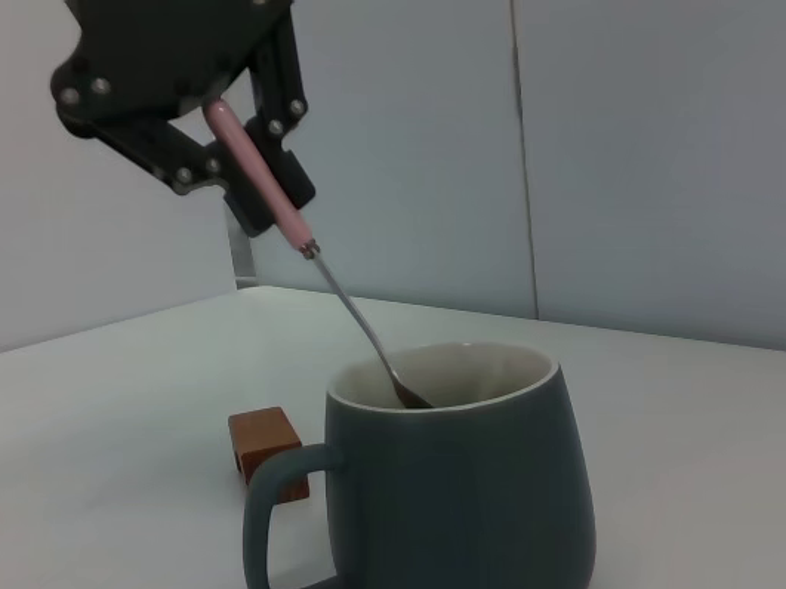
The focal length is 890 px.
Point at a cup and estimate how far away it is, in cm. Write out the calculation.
Position in the image: (461, 511)
Edge pixels: (246, 500), (591, 500)
Apparent size = 591 - 246 = 345 px
Actual size: about 11.4 cm
Depth = focal length * actual size / apparent size = 890 * 11.4 / 345 = 29.4 cm
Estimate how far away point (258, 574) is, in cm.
28.7
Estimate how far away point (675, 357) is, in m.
0.562
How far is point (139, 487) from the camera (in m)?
0.479
